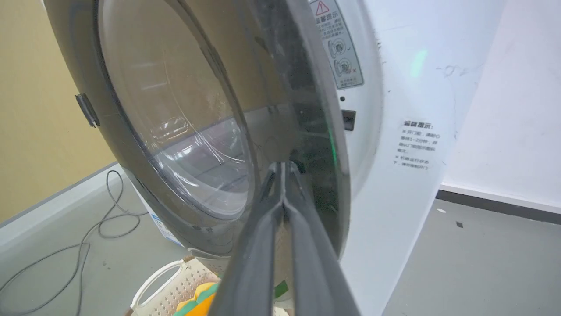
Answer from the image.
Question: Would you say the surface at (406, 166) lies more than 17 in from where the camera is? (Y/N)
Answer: N

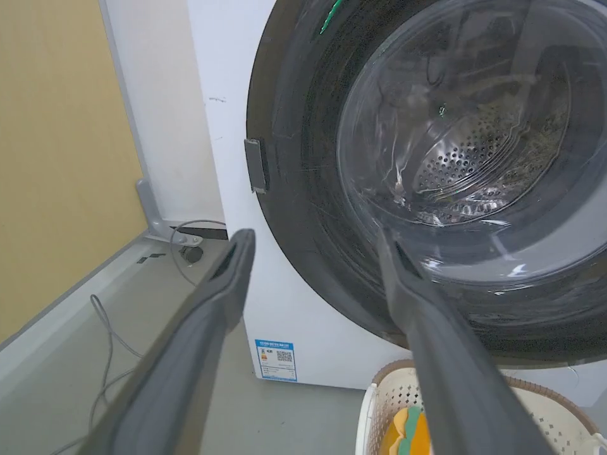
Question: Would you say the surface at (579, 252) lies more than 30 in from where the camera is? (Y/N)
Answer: N

